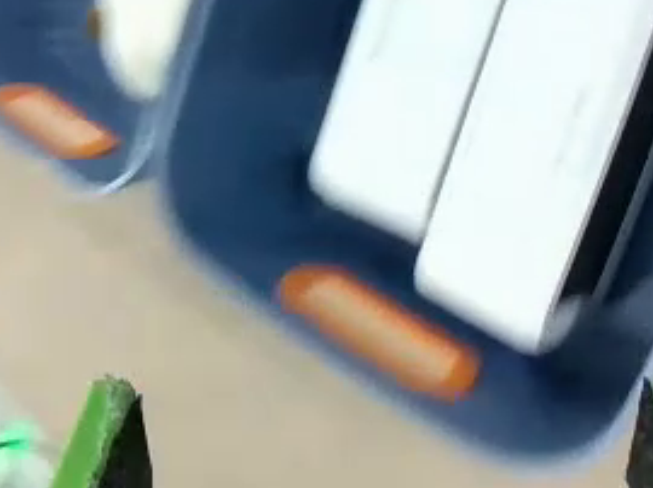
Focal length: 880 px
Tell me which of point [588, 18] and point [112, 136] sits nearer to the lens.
point [588, 18]
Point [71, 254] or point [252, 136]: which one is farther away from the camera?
point [71, 254]
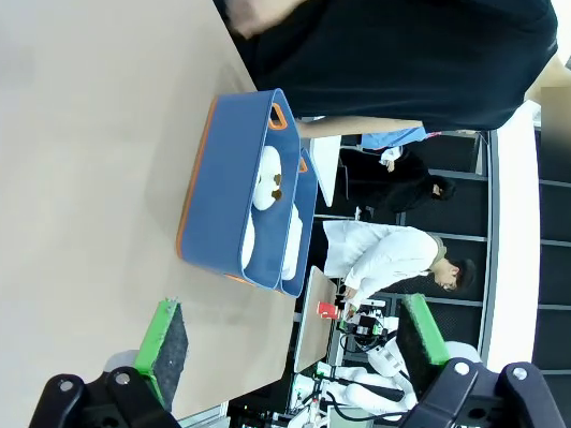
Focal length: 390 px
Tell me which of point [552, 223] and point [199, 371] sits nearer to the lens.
point [199, 371]
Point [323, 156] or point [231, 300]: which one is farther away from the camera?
point [323, 156]
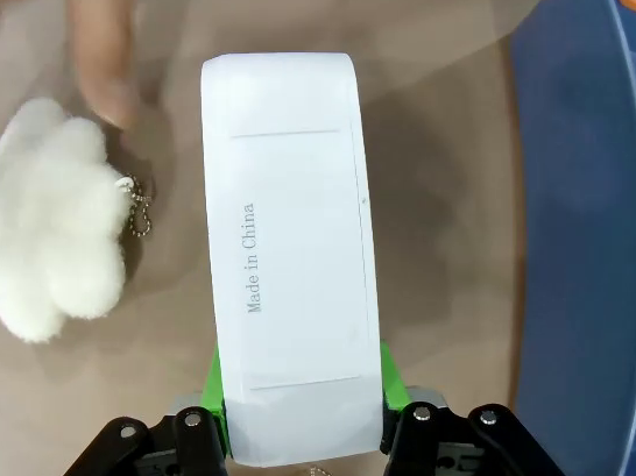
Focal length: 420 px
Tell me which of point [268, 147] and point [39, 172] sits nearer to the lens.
point [268, 147]
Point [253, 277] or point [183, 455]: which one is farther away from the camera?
point [253, 277]
